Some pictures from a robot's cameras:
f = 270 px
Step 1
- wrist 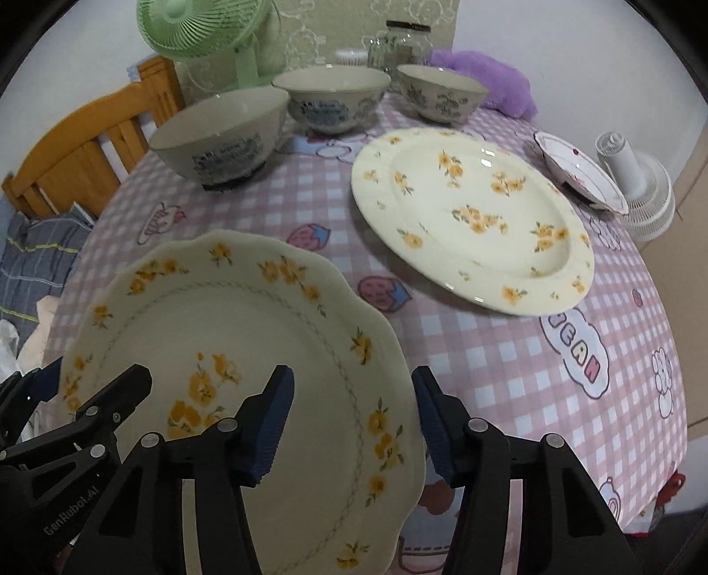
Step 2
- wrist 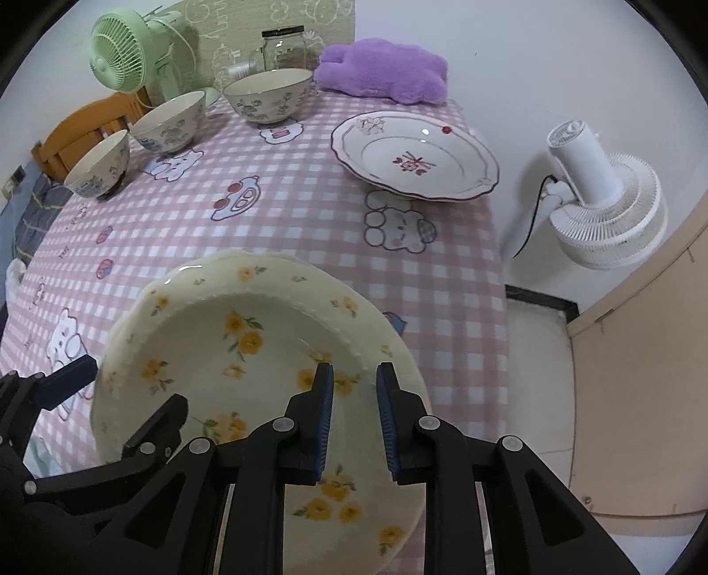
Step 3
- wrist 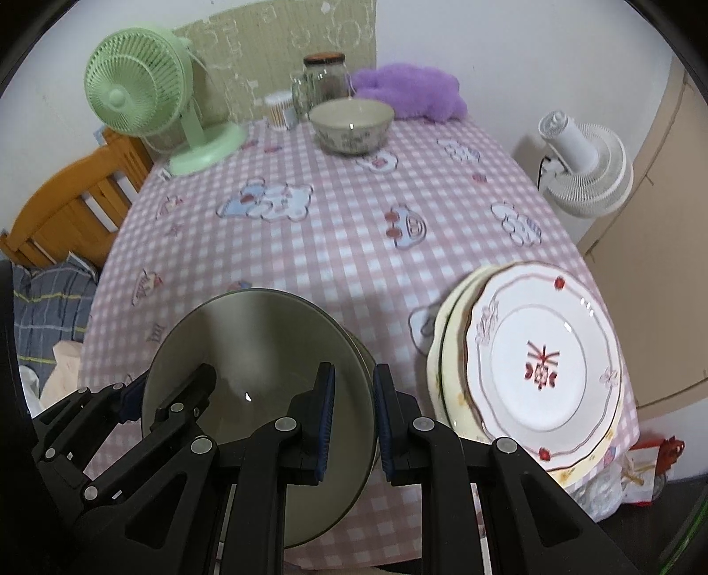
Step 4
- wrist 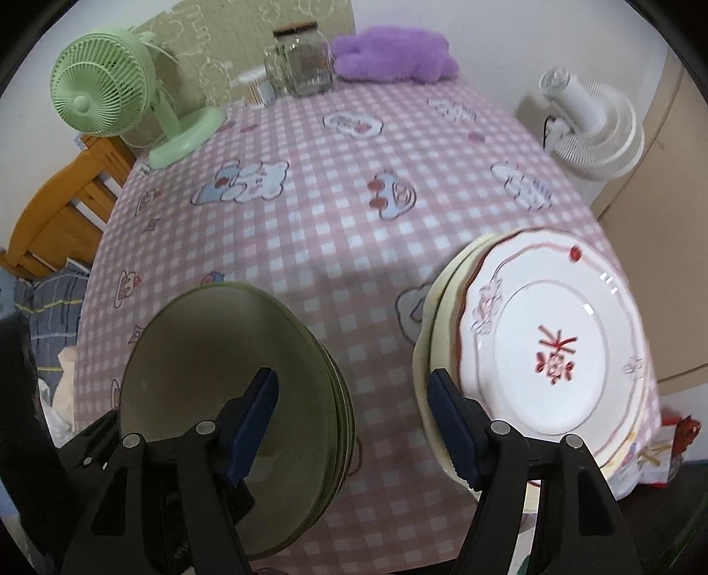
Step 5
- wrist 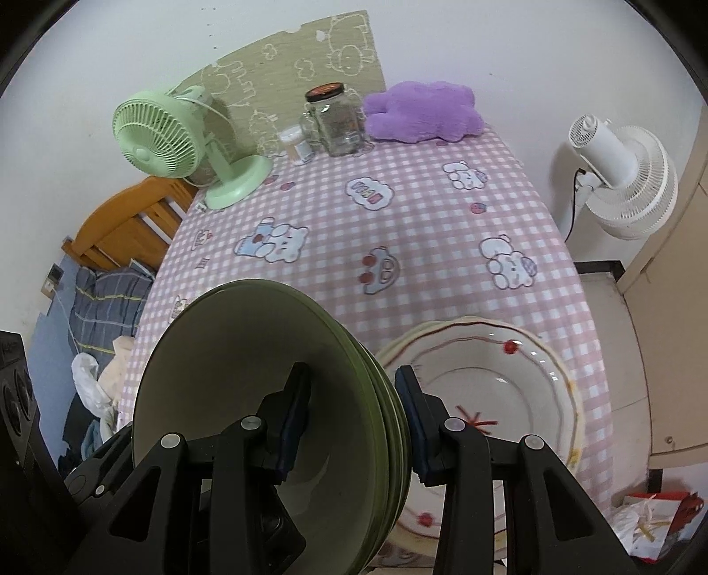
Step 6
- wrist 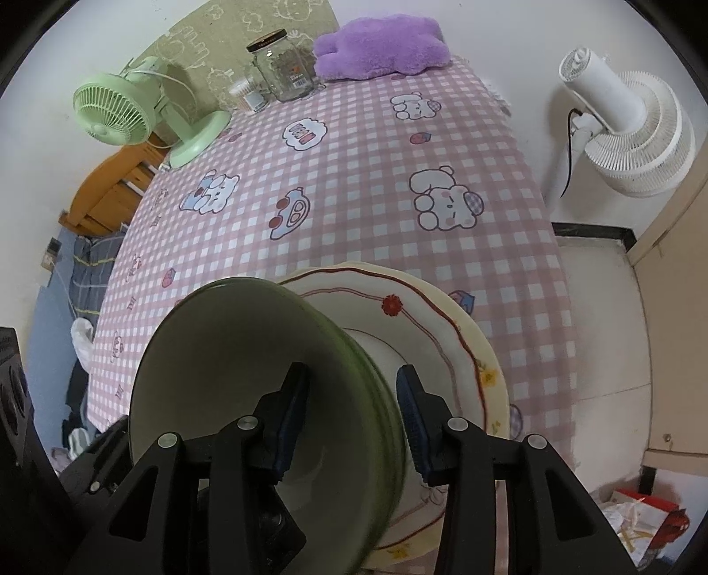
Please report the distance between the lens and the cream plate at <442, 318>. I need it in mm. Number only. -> 139
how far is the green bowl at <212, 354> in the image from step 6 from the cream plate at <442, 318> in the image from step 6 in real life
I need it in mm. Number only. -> 119
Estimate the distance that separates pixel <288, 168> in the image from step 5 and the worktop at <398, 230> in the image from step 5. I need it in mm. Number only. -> 307
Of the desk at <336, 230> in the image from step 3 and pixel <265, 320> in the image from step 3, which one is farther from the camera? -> desk at <336, 230> in the image from step 3
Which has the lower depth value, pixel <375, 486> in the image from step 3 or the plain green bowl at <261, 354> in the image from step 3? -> plain green bowl at <261, 354> in the image from step 3
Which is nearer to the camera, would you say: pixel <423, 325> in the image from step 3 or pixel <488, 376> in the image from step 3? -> pixel <488, 376> in the image from step 3
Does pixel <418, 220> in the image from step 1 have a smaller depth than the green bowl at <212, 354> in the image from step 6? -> nope
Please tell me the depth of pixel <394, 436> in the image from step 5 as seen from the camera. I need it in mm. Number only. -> 73
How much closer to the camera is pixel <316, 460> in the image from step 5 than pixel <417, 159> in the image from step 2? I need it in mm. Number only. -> 157
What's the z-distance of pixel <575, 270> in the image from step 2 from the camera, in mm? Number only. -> 748
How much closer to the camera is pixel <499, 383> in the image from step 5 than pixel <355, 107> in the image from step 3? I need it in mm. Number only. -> 150
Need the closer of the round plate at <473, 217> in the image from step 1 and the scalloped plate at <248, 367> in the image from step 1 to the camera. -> scalloped plate
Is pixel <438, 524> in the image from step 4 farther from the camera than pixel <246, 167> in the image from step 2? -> nope
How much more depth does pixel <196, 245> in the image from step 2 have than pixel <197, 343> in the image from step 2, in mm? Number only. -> 71
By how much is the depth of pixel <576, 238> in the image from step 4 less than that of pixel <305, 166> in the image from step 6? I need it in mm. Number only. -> 141
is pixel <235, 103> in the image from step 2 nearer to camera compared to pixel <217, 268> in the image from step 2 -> nope
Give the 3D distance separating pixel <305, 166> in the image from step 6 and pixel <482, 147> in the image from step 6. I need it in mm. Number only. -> 206
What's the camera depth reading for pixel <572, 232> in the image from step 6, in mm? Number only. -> 798
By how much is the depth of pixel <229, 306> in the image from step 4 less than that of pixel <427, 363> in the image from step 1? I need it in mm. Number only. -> 28
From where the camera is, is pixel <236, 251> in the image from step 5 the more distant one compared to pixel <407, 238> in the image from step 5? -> yep
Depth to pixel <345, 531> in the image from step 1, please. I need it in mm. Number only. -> 84
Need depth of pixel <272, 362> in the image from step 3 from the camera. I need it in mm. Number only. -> 144
